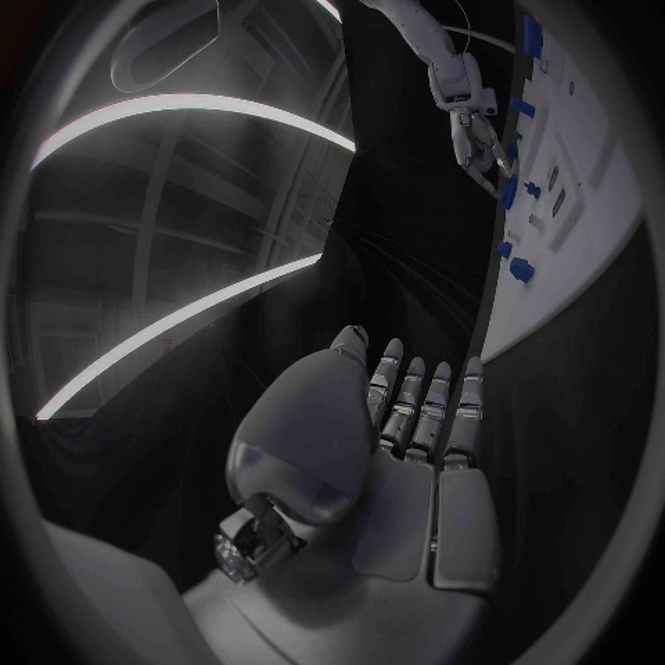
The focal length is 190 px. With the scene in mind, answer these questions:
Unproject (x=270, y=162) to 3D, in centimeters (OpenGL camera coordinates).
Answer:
(-81.2, 170.7, -193.7)

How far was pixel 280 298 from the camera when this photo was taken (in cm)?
112.6

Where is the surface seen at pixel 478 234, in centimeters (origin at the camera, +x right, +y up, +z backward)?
(84.9, 47.1, -88.9)

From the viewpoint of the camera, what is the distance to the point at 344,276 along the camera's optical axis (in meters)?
1.221

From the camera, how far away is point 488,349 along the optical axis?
176 millimetres

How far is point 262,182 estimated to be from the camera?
1.975 metres

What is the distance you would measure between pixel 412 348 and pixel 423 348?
5.5 cm

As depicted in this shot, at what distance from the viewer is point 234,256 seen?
6.863ft

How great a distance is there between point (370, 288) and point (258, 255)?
1.865 metres

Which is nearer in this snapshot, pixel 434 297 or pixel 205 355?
pixel 205 355

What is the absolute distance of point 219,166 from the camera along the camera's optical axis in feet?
4.890

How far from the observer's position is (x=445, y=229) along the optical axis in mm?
994

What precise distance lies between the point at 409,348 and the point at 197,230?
217.1cm

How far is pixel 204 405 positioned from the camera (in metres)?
0.577

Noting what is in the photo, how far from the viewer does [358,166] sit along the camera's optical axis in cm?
128.6

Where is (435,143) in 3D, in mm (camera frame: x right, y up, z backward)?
(670, 1024, -931)

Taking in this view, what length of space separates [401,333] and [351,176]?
107.4cm

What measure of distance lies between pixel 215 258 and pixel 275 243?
0.825 meters

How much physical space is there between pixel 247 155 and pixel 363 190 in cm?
149.8

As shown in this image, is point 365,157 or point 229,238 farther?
point 229,238

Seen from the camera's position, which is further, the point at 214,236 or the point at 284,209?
the point at 284,209

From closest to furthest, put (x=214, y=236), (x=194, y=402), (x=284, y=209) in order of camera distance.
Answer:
1. (x=194, y=402)
2. (x=214, y=236)
3. (x=284, y=209)

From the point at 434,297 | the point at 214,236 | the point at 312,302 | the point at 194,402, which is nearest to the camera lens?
the point at 194,402
